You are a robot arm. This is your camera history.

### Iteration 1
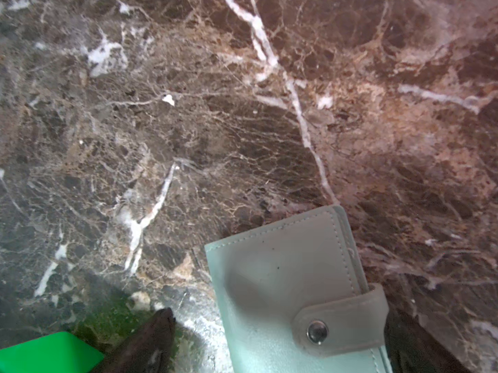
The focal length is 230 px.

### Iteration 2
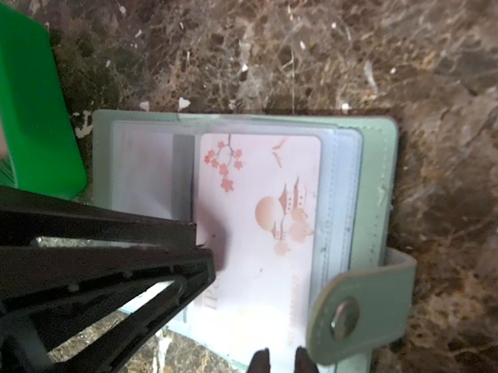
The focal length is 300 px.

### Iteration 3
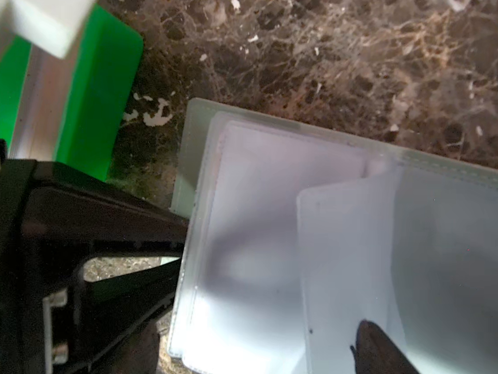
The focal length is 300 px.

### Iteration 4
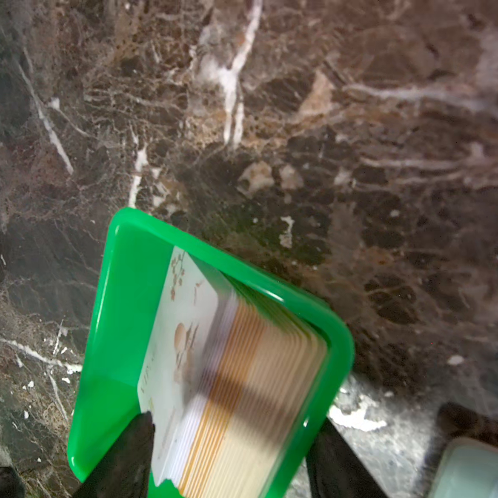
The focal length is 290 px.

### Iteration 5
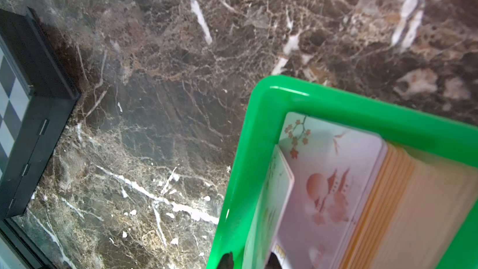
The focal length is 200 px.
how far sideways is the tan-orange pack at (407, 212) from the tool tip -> 6.5 cm to the right to line up with the tan-orange pack at (407, 212).
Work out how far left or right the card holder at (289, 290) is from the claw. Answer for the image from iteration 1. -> Around 0.8 cm to the right.
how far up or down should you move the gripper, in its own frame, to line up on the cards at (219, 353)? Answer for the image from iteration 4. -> A correction of 1.4 cm up.
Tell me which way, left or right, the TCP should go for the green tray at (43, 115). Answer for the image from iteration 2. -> It's left for the green tray at (43, 115).
